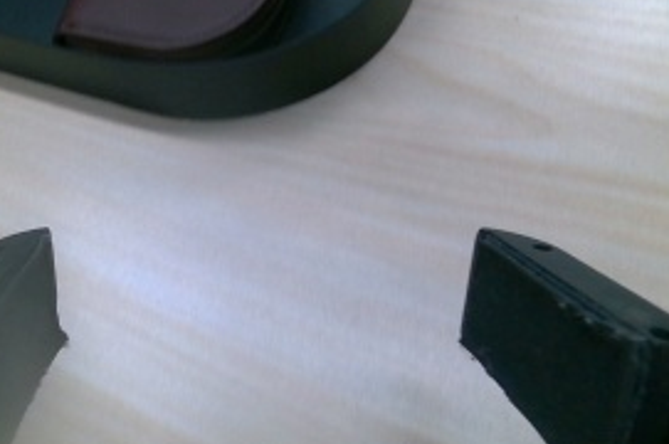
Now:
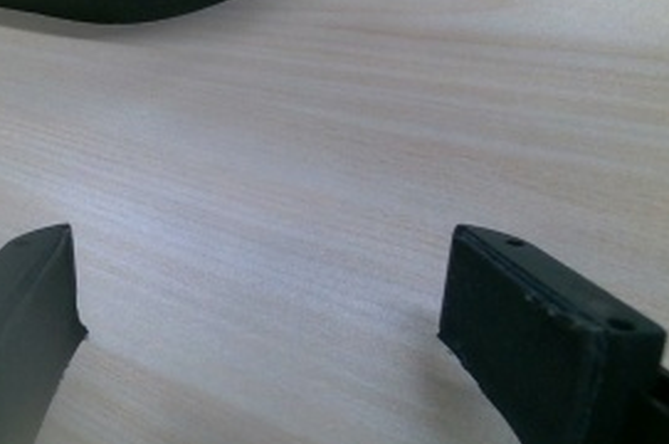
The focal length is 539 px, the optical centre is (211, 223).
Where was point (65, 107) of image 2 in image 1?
[137, 196]
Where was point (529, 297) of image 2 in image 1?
on the gripper
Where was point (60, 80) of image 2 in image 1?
[132, 169]
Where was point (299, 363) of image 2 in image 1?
out of view
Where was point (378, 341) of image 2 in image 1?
out of view
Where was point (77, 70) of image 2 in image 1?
[149, 161]
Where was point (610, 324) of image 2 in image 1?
on the gripper
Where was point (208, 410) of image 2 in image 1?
out of view
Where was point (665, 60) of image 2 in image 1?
out of view
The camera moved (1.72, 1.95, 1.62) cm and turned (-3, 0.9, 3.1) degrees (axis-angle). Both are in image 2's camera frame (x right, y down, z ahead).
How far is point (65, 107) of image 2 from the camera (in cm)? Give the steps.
In image 1: (137, 196)
Lens distortion: small
With the camera's turn undone = (137, 196) rotated by (3, -0.9, -3.1) degrees = (126, 172)
Shift in y = 172 - 107 = 65 px
Pixels from centre = 172 - 223 = -51 px
Depth = (focal length × move down - pixels from centre × move ahead) / shift = (539 × 1.95 - (-51) × 1.62) / 65 = (1051.05 - (-82.62)) / 65 = 1133.67 / 65 = 17.4 cm
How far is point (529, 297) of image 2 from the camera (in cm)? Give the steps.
In image 1: it moves with the camera, so can't triangulate
Estimated depth ≈ 7.2 cm
